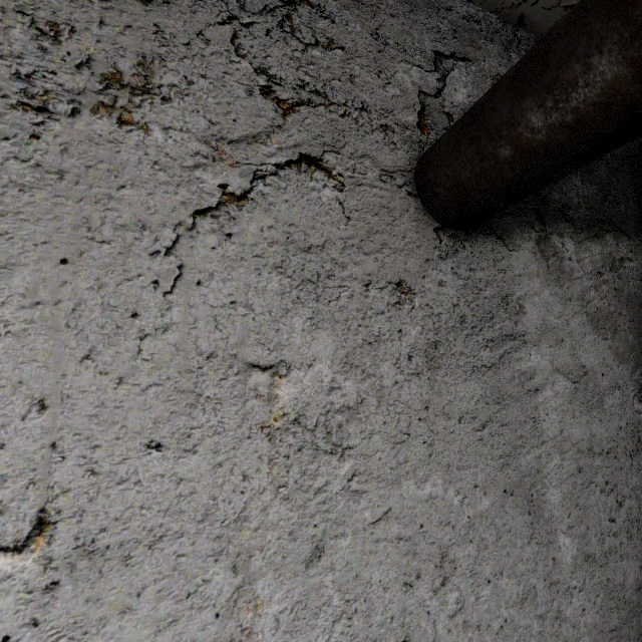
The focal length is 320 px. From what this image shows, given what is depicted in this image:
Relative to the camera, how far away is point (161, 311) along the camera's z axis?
1.36 metres

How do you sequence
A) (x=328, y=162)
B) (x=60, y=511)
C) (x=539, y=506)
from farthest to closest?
(x=539, y=506) → (x=328, y=162) → (x=60, y=511)

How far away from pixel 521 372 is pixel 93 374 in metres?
2.34

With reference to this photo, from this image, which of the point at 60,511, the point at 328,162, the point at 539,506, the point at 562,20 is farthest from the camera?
the point at 539,506

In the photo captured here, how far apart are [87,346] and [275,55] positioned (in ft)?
5.94

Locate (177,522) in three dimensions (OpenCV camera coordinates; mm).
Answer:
(-562, 786, 1254)

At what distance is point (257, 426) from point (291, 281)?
2.31 ft

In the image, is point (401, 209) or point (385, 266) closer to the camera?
point (385, 266)

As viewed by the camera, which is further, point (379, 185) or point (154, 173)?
point (379, 185)

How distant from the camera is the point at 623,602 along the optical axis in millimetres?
2074

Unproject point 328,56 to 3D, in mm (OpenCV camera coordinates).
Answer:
(46, -1606, 1950)

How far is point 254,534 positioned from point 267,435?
1.29 ft

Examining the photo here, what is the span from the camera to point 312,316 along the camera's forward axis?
162 cm

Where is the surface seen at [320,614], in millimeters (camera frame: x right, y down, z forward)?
(-2, 1269, 1389)

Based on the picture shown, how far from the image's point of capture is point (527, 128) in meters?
1.40

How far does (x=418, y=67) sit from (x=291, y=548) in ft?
9.80

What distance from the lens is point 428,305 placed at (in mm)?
1904

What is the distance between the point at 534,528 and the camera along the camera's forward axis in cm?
191

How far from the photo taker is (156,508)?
1237 mm

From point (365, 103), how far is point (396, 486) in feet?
7.28

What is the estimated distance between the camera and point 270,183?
1658mm

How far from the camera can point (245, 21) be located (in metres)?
1.77
